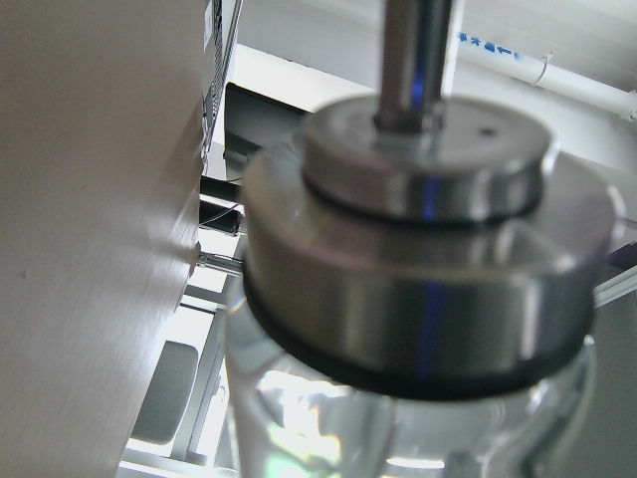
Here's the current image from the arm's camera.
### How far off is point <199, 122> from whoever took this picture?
79.4 cm from the camera.

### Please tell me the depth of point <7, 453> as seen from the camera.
40.0 cm.

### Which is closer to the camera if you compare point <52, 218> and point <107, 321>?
That would be point <52, 218>.

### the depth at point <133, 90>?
I'd estimate 45.5 cm.

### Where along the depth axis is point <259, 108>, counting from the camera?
80.5 cm, roughly.

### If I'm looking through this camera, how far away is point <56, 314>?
42.3 cm from the camera.

